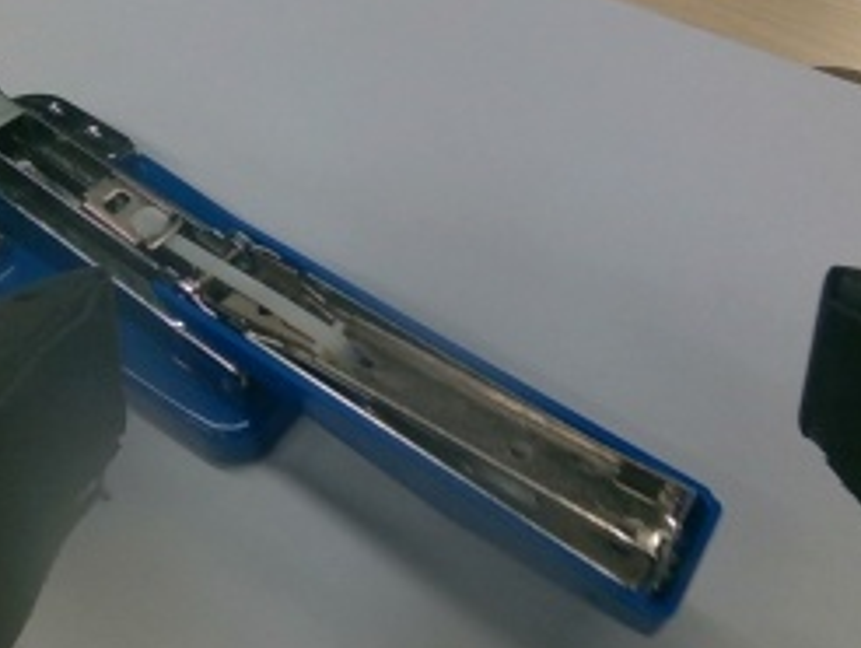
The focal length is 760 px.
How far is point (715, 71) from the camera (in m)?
0.258
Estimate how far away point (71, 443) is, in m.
0.079
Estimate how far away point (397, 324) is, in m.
0.150
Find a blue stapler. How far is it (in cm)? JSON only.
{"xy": [264, 345], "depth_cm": 14.8}
